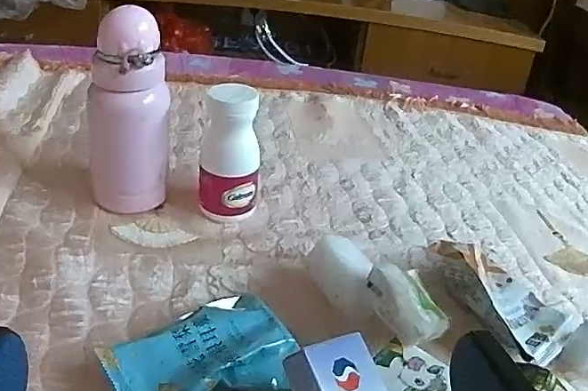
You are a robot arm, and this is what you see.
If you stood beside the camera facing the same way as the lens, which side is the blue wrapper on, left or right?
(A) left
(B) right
A
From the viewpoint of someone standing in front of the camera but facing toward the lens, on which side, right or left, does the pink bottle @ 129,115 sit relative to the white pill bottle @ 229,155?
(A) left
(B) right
B
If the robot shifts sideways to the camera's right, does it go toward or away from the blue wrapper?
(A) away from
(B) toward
A
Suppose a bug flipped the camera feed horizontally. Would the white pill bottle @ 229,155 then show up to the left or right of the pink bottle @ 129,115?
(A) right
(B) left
B
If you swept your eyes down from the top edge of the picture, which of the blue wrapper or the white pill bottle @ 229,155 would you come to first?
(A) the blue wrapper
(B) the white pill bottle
B
